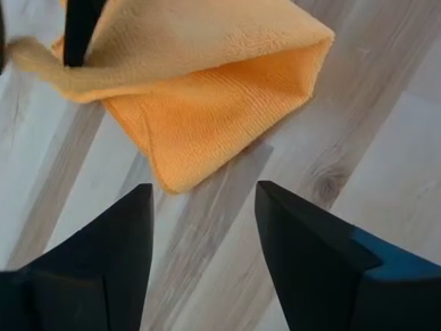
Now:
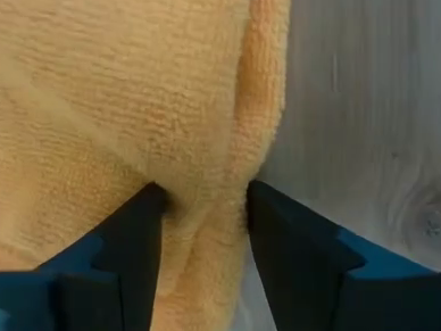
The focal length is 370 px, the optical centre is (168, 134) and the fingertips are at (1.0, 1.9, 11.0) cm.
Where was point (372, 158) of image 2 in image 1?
[324, 144]
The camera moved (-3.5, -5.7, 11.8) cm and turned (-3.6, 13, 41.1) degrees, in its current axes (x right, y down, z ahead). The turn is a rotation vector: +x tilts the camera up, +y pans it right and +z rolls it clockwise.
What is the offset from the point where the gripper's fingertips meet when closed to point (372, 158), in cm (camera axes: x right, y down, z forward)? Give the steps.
Match in image 1: (324, 144)
Lens distortion: small
Without the rotation = (324, 144) rotated by (3.6, -13, -41.1) degrees = (202, 51)
Disparity in x = 202 - 372 = -170 px
Pixels from centre = 202 - 168 = 34 px
Depth = (focal length * move right - pixels from centre * move ahead) / disparity = (370 * (-3.5) - 34 * 11.8) / (-170) = (-1295 - 401.2) / (-170) = -1696.2 / (-170) = 10.0 cm
Right of the camera = (x - centre x) * depth / focal length = (372 - 168) * 10.0 / 370 = 5.5 cm
Down from the camera = (y - centre y) * depth / focal length = (158 - 134) * 10.0 / 370 = 0.6 cm
Offset = (right, down, depth) - fingertips = (5.5, 0.6, 10.0) - (1.0, 1.9, 11.0) = (4.5, -1.3, -1.0) cm
Between the fingers? maybe
